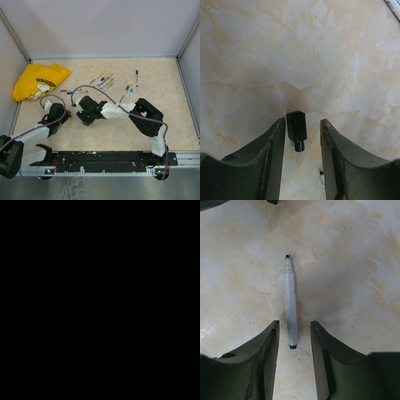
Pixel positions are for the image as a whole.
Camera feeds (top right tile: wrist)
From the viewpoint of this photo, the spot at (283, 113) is 154 mm away.
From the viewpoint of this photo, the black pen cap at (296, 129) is 150 mm away.
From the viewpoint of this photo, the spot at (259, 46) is 134 mm away.
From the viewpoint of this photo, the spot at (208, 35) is 117 mm away.
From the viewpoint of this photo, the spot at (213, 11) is 116 mm away.
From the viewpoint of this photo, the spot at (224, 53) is 123 mm away.
